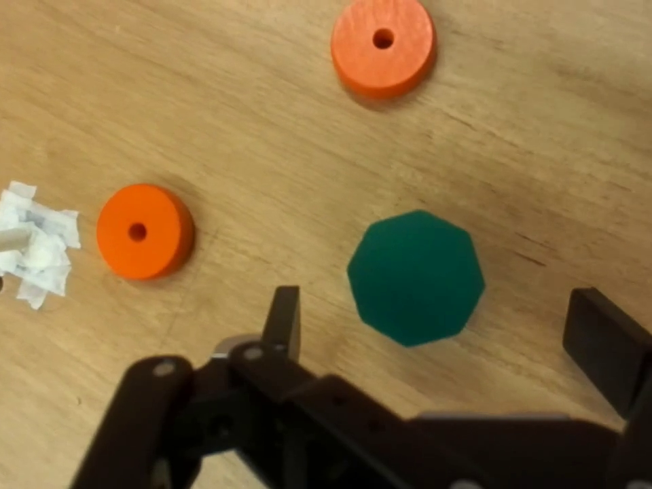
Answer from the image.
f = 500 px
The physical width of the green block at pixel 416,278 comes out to 3.7 centimeters.
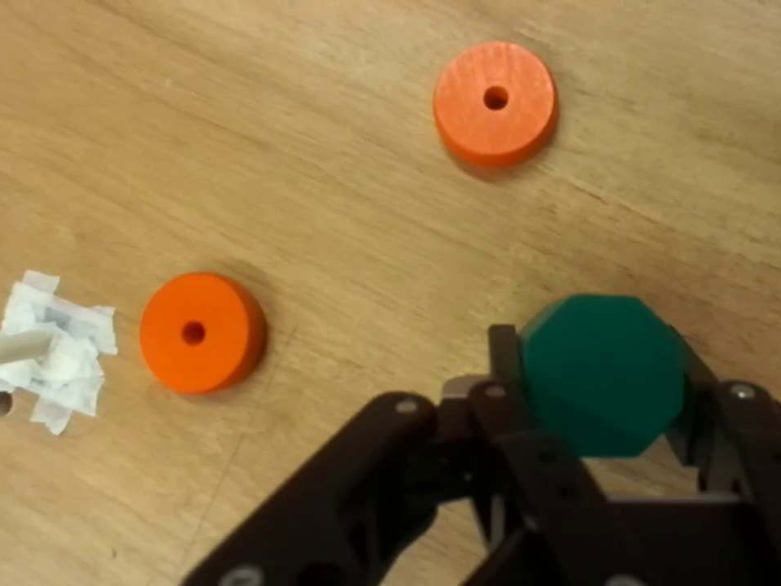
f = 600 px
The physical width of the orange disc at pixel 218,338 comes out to 3.7 centimeters.
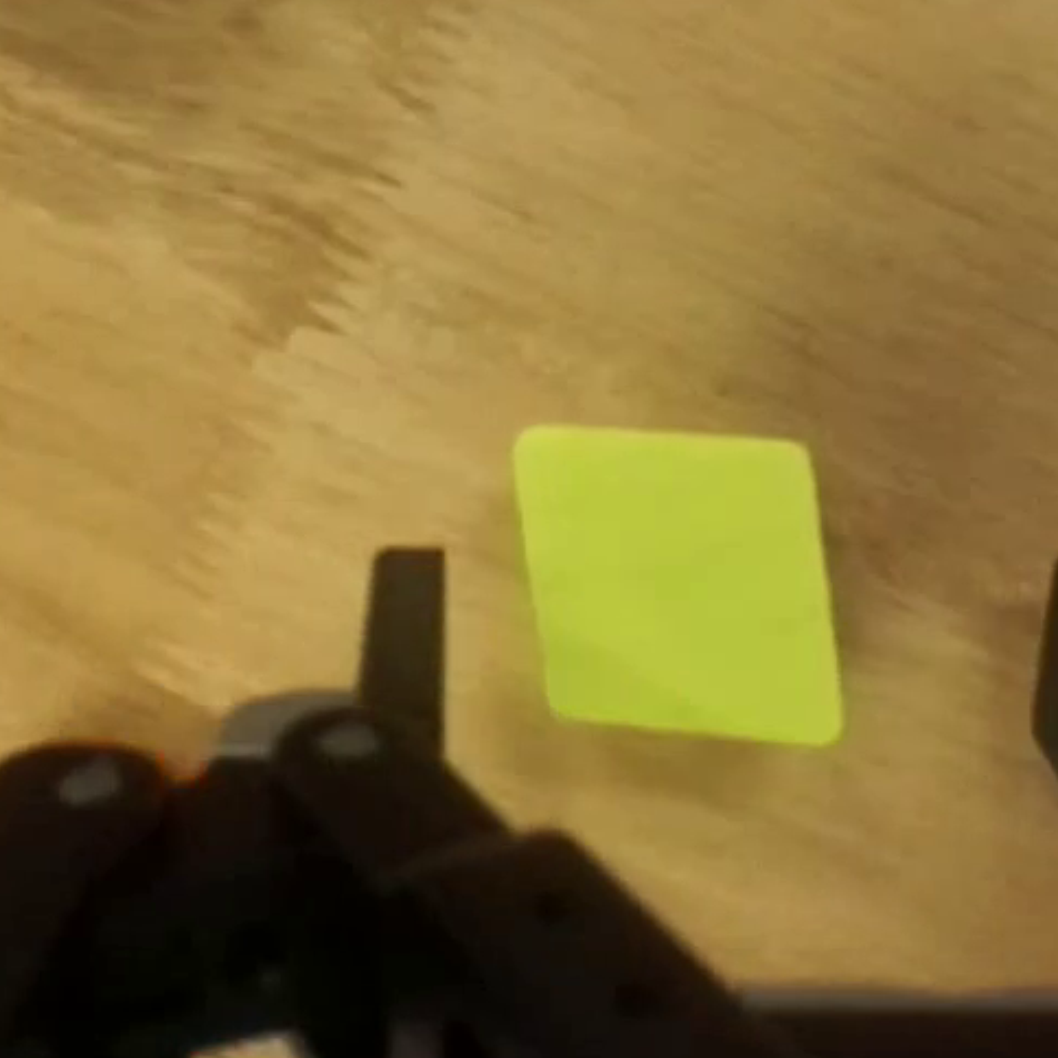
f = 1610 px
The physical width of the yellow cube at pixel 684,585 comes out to 2.8 centimeters.
